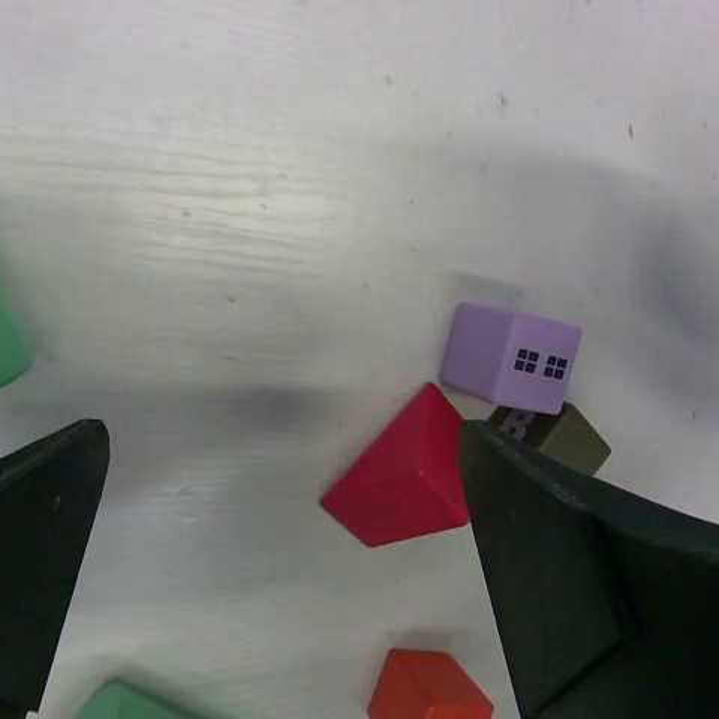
**Question:** In the camera's view, shifting the gripper which way, left or right, would narrow the sideways gap to the orange-red block at 427,692?
**Answer:** right

**Question:** Would the claim 'the dark olive block at 569,438 sits to the left of the red wedge from the camera's view' be a mistake?
**Answer:** yes

**Question:** To approach the red wedge from the side away from the dark olive block at 569,438, do I come in from the left or right, in the camera view?
**Answer:** left

**Question:** Should a hand pushing the orange-red block at 427,692 toward the gripper rest on its left side, camera's view?
**Answer:** no

**Question:** If the image is split into two equal columns numbered 0 and 1 from the left, which holds the purple cube at 513,357, column 0 or column 1?
**Answer:** column 1

**Question:** Starting from the centre of the picture, which direction leads away from the purple cube at 513,357, left or right?
**Answer:** left

